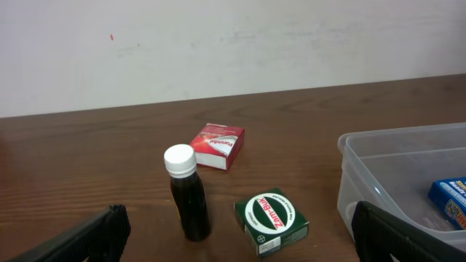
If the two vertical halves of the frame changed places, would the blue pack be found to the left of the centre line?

yes

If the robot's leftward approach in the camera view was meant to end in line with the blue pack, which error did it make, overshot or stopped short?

overshot

